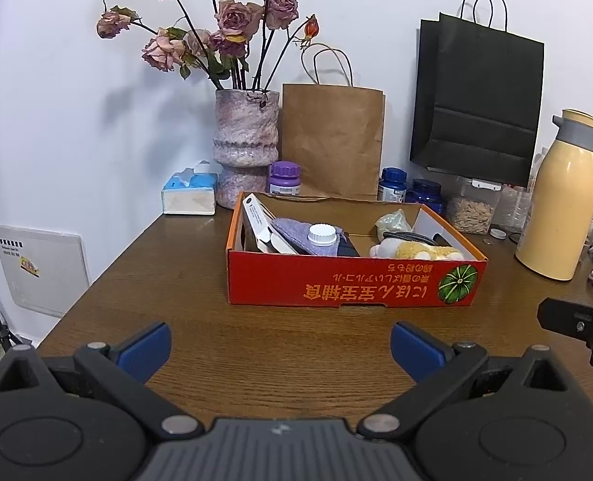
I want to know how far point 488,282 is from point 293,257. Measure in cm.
~34.1 cm

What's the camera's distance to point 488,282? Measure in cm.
~49.0 cm

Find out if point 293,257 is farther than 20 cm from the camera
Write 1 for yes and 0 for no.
1

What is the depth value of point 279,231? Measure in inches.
~16.4 in

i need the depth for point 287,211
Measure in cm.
~58.1 cm

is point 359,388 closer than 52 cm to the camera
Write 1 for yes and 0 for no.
1

